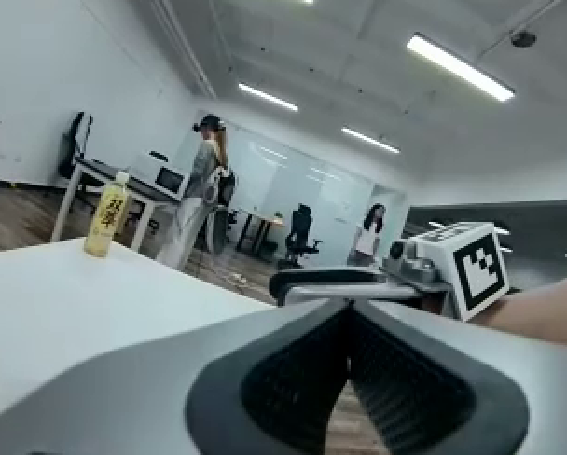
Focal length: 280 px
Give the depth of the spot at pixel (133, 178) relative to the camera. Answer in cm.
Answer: About 226.9cm
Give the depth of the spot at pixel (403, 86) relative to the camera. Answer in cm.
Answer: About 366.6cm
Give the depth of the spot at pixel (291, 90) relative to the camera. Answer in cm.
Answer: About 510.4cm
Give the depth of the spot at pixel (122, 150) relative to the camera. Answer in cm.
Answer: About 400.5cm
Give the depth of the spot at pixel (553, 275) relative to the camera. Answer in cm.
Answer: About 309.9cm
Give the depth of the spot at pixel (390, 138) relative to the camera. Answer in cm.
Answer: About 501.6cm
